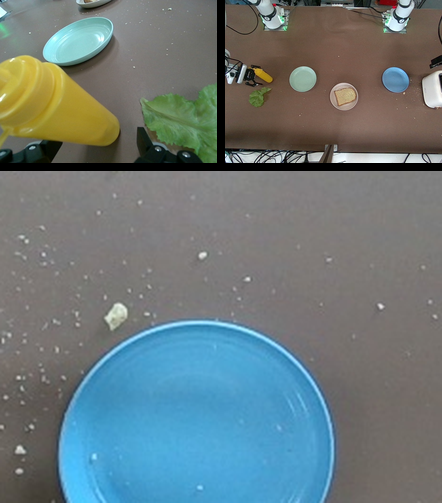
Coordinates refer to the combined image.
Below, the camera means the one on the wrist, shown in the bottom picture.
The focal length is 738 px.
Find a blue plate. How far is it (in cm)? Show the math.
Position in the image: (196, 452)
Opposite edges: (57, 454), (335, 454)
Size in the image = 335 - 57 = 278 px
Physical size ≈ 20.0 cm
Depth = focal length · physical size / size in the image = 738 · 20.0 / 278 = 53.1 cm
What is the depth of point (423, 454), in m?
0.560
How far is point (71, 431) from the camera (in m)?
0.524
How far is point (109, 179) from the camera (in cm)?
51.3
